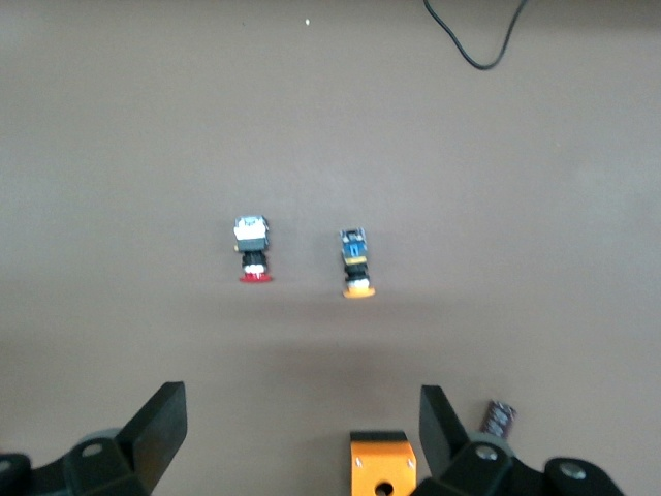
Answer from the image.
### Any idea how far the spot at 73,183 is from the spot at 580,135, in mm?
641mm.

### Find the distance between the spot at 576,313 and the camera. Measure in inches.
20.0in.

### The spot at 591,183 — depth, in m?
0.503m.

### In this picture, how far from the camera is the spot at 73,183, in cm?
49.5cm.

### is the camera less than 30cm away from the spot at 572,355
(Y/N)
N.

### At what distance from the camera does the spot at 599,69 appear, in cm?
49.9cm.

